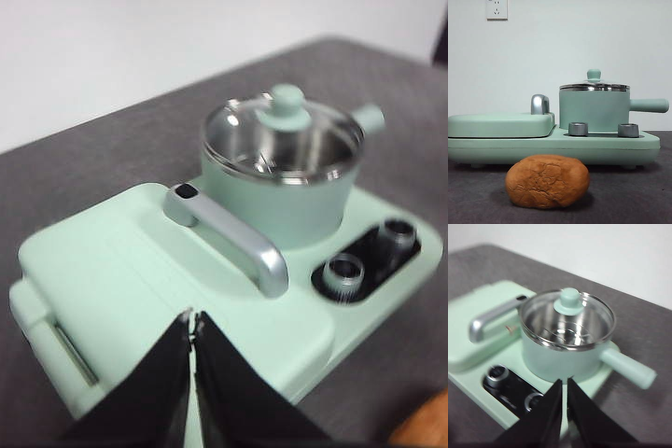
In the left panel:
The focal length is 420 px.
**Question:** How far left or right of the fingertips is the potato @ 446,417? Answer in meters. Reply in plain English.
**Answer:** 0.177m to the right to line up with the potato @ 446,417.

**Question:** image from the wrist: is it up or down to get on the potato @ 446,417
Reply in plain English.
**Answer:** Down.

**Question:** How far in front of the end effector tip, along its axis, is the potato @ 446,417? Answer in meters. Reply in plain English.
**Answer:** 0.126m or so.

